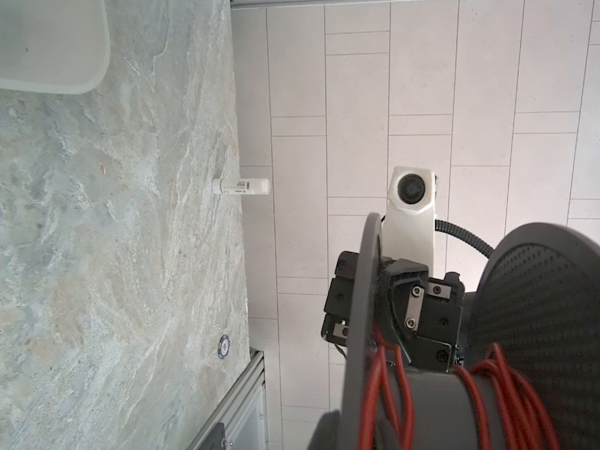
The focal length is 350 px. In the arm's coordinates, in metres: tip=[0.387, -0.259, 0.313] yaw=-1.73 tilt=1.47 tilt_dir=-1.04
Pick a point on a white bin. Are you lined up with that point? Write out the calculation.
White bin: at (32, 7)
Where the gripper would land if lowered straight down: left of the image
Offset right in the image ~ 0.108 m
Offset up in the image ~ 0.262 m
Image right, in the arm's axes = (cos(yaw), sin(yaw)) = (cos(-1.73), sin(-1.73)) = (-0.159, -0.987)
Image up, in the arm's axes = (-sin(yaw), cos(yaw)) = (0.987, -0.159)
Move = offset right * image right + offset up * image up = 0.108 * (-0.159, -0.987) + 0.262 * (0.987, -0.159) = (0.241, -0.148) m
Goal = tip + move = (0.387, -0.259) + (0.241, -0.148) = (0.628, -0.407) m
Distance to move = sqrt(0.241**2 + (-0.148)**2) = 0.283 m
Lined up (within 0.02 m)? 0.283 >= 0.02, so no
